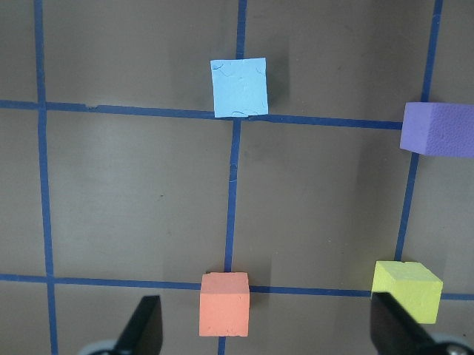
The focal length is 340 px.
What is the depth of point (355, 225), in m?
0.472
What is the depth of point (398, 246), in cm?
48.0
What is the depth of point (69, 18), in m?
0.409
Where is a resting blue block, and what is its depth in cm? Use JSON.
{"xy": [239, 80], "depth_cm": 37.2}
